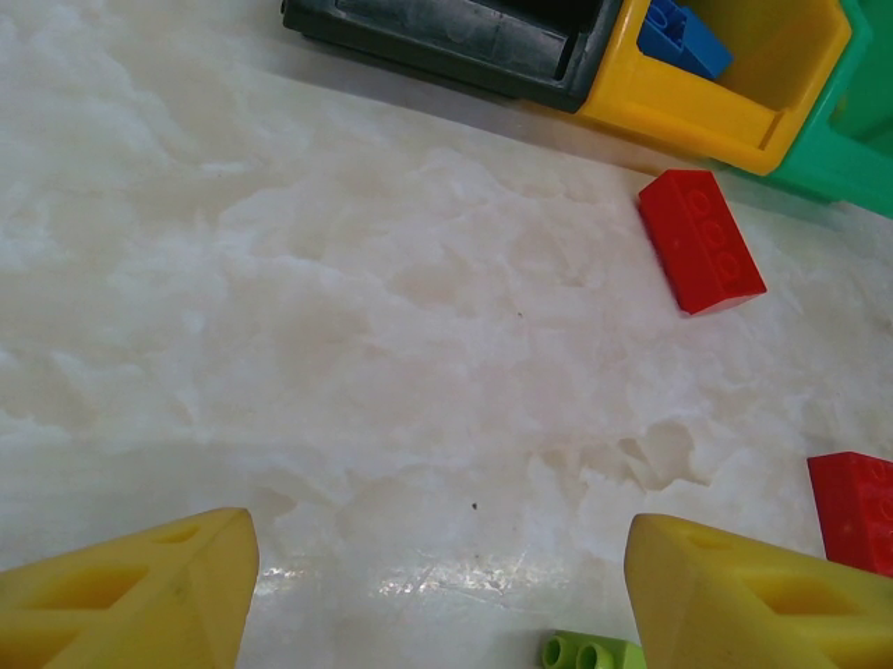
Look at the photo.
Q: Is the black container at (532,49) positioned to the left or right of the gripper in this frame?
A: right
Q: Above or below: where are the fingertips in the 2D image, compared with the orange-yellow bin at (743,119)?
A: below
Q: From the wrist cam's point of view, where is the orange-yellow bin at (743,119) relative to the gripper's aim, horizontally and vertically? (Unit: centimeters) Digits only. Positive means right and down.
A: (14.0, -5.3)
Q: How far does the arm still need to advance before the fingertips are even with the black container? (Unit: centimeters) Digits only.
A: 16.5
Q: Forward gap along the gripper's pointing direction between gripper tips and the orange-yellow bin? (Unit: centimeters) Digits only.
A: 20.4
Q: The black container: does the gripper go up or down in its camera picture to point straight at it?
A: up
